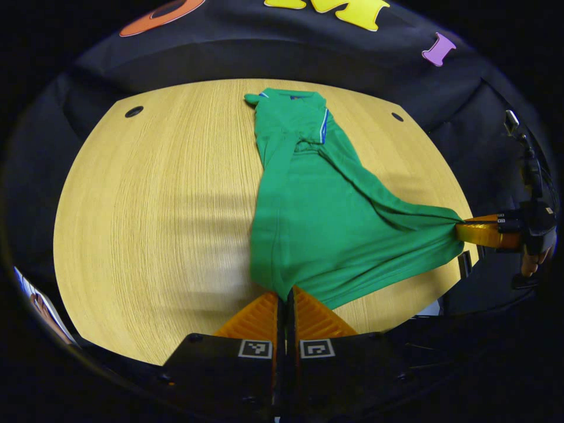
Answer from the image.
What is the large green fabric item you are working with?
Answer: A piece of clothing, likely a shirt
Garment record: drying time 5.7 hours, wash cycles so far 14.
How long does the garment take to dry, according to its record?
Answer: 5.7 hours
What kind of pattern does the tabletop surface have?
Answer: Light wood grain
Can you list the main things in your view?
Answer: Green garment, wooden table, gripper fingers, another gripper, dark cloth, colorful cutout shapes
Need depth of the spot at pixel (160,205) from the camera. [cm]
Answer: 21.8 centimeters
